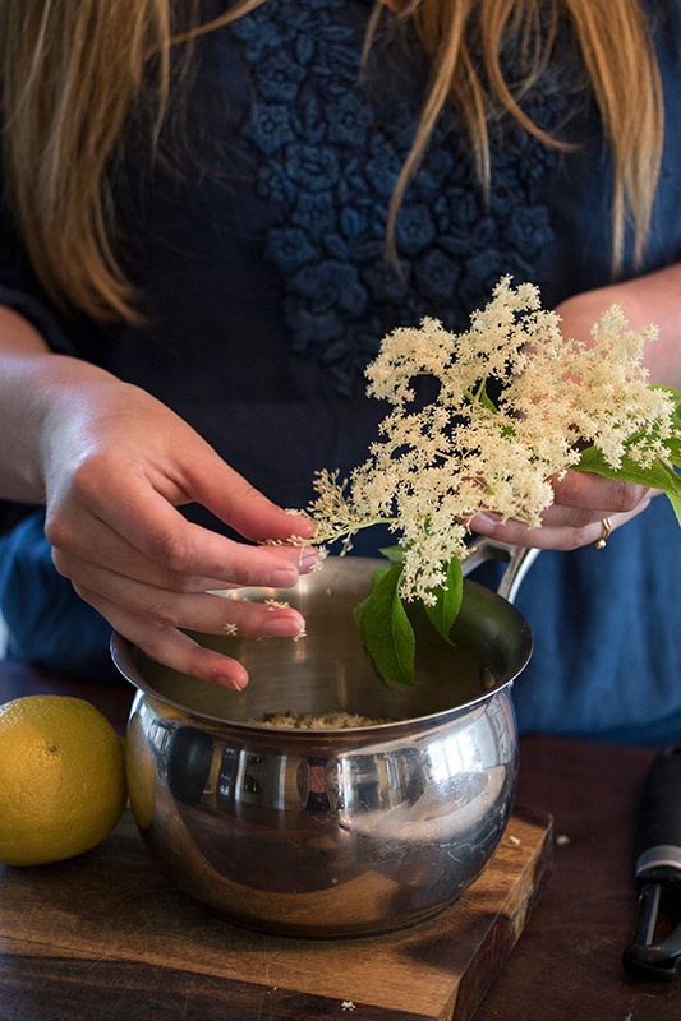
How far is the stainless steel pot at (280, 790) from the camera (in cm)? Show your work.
Endpoints: (111, 659), (531, 659)
Actual size: about 21.9 cm
Size in the image = 531 - 111 = 420 px
Focal length: about 1100 px
Distance = focal length * actual size / size in the image = 1100 * 21.9 / 420 = 57.4 cm
